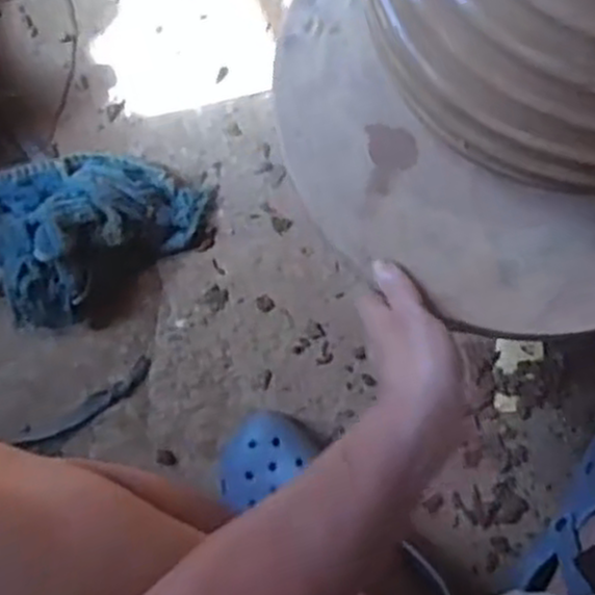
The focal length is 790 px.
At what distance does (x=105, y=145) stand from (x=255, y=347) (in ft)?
0.94

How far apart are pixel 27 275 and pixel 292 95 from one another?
13.25 inches

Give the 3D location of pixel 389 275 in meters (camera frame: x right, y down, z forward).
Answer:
(0.068, -0.018, 0.581)

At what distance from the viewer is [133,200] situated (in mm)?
847

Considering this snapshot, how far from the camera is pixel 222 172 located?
89.7cm

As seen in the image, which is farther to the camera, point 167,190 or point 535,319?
point 167,190

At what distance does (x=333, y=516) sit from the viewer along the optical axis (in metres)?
0.47

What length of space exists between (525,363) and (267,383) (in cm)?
26.9

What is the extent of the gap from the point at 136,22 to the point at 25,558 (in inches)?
26.93

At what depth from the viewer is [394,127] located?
23.91 inches

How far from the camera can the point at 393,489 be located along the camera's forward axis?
1.622ft

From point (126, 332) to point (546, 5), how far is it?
628 mm

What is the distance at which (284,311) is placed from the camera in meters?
0.87

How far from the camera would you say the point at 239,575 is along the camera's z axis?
0.43 m

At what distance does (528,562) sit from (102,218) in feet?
1.77

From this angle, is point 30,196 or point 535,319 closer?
point 535,319

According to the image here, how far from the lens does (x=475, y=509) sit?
81.7 centimetres

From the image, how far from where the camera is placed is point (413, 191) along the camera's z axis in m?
0.60

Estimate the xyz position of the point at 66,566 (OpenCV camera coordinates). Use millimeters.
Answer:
(-114, 130, 434)

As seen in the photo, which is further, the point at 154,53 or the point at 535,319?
the point at 154,53

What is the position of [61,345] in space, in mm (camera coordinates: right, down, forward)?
(-250, 45, 887)
